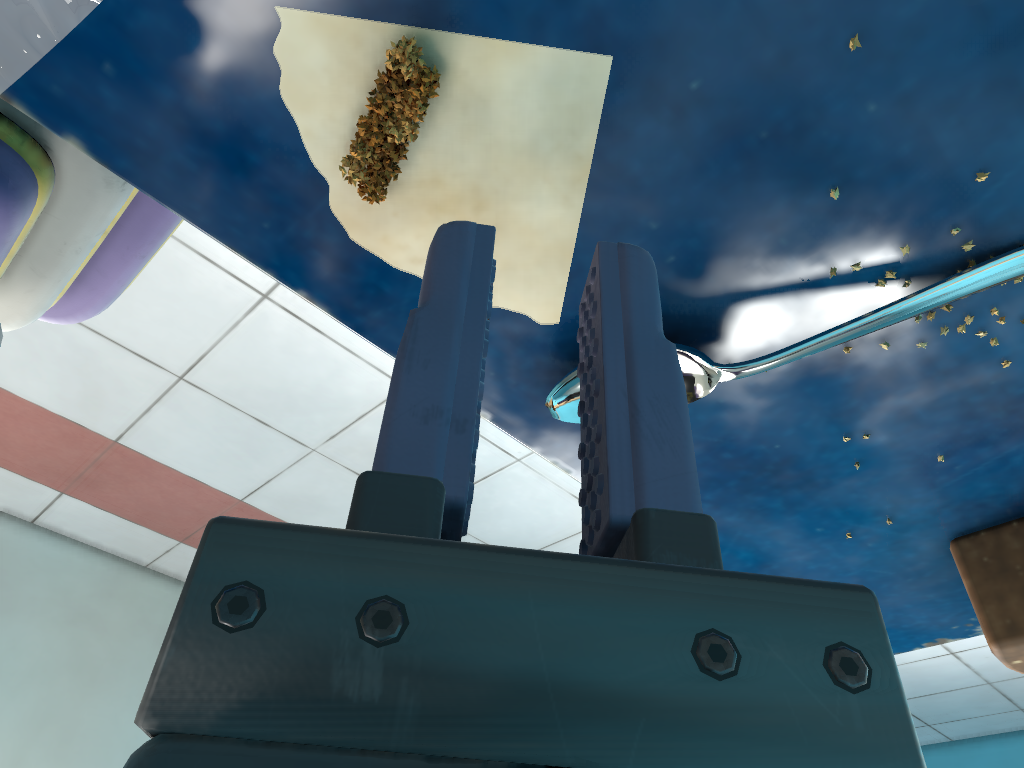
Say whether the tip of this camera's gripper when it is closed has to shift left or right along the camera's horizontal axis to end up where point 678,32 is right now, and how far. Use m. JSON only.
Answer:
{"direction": "right", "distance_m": 0.025}

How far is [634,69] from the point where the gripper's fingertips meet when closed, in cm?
4.2

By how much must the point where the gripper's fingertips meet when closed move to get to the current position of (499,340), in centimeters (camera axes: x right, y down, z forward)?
(-0.8, 1.0, 5.9)

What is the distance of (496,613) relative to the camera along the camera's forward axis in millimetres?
67

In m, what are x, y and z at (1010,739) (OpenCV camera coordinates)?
(1.768, 1.261, 2.513)

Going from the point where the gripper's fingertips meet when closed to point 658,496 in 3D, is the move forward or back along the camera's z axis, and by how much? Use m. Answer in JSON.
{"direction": "back", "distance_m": 0.039}

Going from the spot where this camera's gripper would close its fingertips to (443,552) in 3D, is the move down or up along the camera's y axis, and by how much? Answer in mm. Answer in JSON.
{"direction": "down", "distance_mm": 38}

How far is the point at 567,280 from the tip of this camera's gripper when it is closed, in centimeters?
4.4

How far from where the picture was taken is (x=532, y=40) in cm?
13.0

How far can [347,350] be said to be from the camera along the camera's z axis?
1238 mm

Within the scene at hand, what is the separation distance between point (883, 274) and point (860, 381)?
38mm

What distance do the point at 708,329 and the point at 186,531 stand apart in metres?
1.83

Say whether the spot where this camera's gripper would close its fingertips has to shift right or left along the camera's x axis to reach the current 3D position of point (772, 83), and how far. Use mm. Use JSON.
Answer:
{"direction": "right", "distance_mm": 44}

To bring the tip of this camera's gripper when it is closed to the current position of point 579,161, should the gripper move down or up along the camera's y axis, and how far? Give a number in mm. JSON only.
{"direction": "up", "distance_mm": 25}

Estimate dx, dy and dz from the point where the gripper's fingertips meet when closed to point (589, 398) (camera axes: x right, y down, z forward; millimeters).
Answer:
(7, 23, -21)

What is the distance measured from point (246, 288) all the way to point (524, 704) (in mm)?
1177

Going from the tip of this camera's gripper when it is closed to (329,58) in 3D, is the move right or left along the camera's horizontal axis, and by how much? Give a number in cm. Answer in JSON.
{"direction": "left", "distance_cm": 3.9}

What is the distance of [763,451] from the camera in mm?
217

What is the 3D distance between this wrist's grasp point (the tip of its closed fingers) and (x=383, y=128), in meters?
0.04

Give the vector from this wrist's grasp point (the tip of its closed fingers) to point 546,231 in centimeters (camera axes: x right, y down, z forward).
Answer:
(0.3, -1.4, 3.2)
